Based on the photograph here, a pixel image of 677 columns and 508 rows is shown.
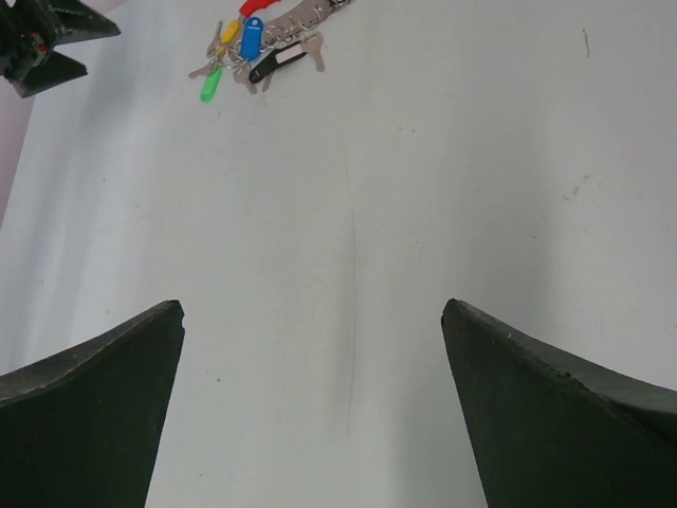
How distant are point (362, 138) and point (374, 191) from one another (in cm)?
5.6

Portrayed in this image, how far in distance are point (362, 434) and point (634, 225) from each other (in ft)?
0.78

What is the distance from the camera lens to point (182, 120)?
0.56 metres

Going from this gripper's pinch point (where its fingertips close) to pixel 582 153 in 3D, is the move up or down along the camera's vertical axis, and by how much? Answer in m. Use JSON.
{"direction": "up", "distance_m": 0.087}

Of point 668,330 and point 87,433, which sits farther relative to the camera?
point 668,330

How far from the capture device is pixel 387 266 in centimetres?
37.4

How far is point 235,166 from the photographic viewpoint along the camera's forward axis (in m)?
0.49

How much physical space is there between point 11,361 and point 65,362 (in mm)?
685

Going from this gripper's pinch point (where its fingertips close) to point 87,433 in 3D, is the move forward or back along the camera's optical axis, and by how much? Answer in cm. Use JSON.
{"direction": "back", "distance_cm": 6.5}

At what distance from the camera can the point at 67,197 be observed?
64.9 cm

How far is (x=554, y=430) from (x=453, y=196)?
29.2 centimetres

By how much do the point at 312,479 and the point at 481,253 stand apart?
0.725ft

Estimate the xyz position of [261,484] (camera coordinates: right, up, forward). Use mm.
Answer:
(-65, -195, 381)

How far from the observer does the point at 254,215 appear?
458 mm

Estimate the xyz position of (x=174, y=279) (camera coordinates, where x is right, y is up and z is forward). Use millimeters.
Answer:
(-182, -29, 494)

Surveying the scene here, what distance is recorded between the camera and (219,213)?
0.48 m

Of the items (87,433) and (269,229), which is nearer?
(87,433)

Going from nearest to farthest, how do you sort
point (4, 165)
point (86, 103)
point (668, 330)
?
point (668, 330)
point (86, 103)
point (4, 165)

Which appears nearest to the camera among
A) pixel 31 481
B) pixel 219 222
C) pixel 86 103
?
pixel 31 481

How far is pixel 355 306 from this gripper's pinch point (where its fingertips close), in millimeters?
232

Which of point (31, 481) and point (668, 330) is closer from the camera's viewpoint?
point (31, 481)

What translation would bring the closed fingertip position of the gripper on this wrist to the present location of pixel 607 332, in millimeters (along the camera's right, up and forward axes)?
(176, -31, 141)

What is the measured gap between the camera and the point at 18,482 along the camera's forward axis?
0.07 m

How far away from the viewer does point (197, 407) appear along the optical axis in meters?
0.43

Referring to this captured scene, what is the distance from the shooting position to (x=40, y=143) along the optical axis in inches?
28.91

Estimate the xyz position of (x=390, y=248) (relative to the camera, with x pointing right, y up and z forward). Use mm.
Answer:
(42, 5, 376)

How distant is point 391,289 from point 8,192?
31.52 inches
